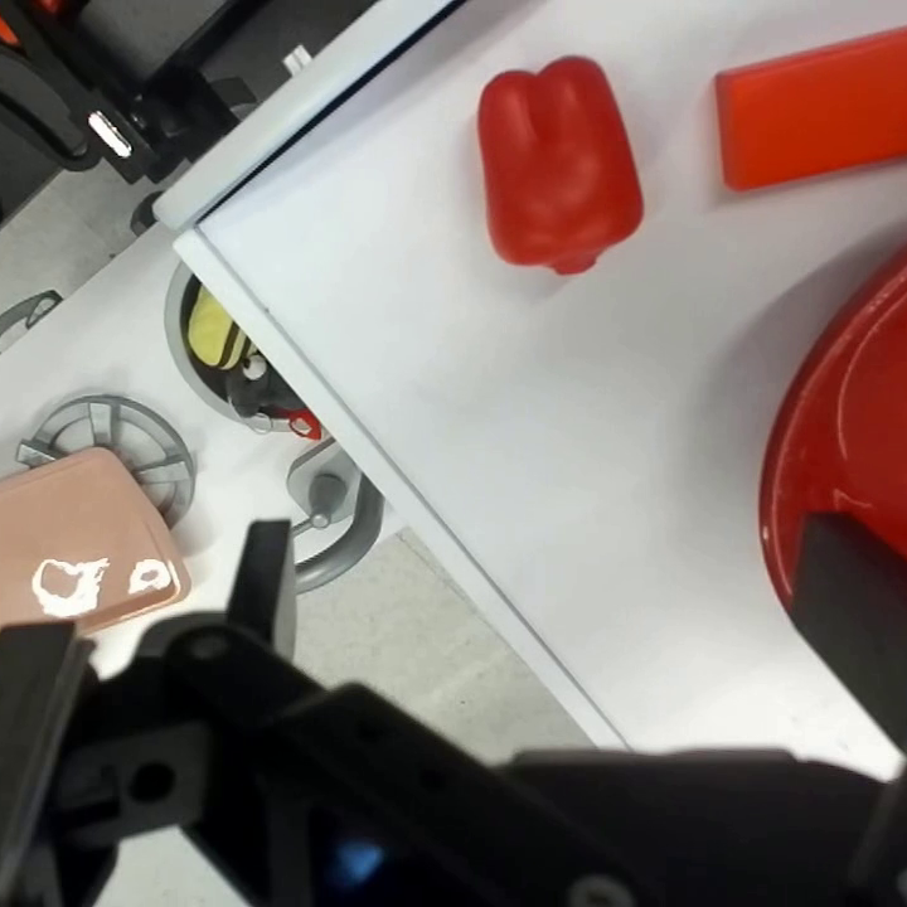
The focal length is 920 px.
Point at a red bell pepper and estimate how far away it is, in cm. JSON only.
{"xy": [554, 142], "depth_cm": 22.1}
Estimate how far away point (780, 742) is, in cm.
32.4
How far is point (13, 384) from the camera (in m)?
0.719
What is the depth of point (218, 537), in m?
0.766
